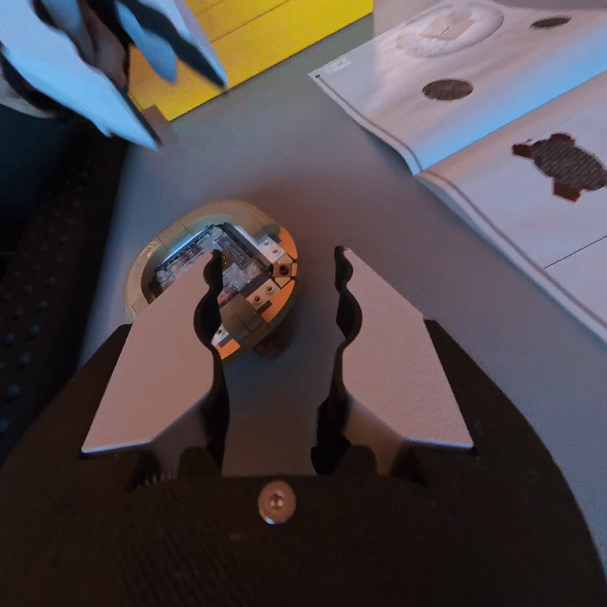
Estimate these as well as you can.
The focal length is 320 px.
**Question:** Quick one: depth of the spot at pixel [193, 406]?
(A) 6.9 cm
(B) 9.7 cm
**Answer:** (A)

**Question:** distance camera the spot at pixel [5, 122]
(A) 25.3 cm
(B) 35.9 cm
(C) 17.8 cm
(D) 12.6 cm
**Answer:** (A)

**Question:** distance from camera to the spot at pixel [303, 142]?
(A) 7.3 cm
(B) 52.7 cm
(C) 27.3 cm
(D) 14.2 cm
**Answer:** (C)

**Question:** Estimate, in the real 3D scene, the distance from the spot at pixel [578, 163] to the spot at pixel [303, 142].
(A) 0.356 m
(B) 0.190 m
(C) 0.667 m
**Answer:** (B)

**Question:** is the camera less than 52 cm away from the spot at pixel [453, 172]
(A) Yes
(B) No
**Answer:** (A)

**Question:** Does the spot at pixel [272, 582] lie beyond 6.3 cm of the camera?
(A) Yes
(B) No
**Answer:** (B)

